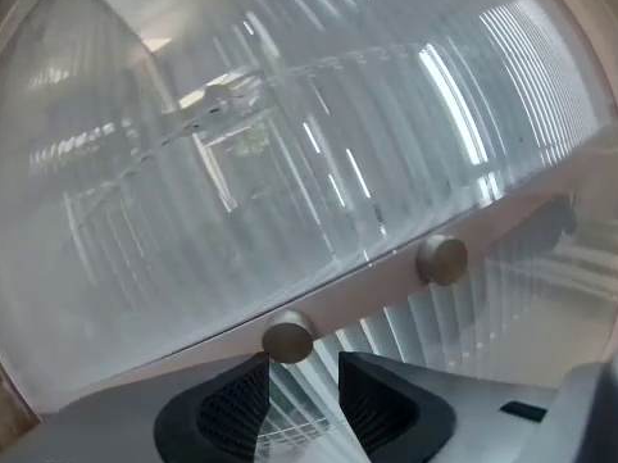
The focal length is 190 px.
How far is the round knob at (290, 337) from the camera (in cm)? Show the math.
Real size ~ 2.6 cm
Opposite edges: (268, 326), (312, 348)
Size in the image = sqrt((312 - 268)**2 + (348 - 326)**2) = 49 px
Depth = focal length * real size / size in the image = 190 * 2.6 / 49 = 10.1 cm
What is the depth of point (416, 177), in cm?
12.4
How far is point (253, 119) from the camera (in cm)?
11.2
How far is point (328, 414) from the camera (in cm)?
19.0
